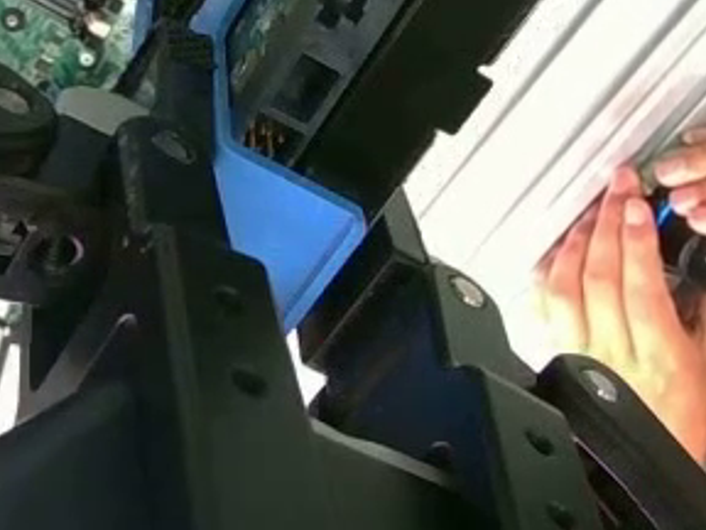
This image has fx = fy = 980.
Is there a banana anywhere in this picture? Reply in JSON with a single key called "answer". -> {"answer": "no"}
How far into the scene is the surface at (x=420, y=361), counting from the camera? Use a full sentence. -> The image puts the surface at (x=420, y=361) at a depth of 11.8 centimetres.
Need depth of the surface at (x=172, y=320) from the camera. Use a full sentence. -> The depth of the surface at (x=172, y=320) is 8.1 centimetres.
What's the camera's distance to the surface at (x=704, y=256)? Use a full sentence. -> The range from the camera to the surface at (x=704, y=256) is 51.1 centimetres.
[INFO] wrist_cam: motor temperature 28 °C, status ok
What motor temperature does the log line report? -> 28 °C
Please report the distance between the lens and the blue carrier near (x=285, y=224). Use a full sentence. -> The image puts the blue carrier near (x=285, y=224) at a depth of 12.5 centimetres.
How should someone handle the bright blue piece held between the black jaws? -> Grip it gently but firmly by its sides and avoid bumping the electronics next to it.
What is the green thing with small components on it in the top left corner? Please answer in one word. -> Circuitboard
